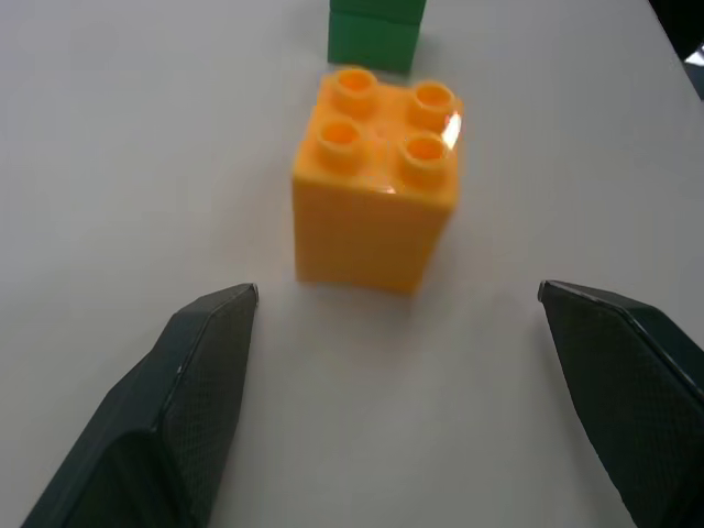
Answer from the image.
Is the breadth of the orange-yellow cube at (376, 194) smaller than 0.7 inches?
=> no
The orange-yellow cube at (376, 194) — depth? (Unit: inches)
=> 3.1 inches
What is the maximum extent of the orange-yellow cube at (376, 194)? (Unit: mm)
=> 45 millimetres
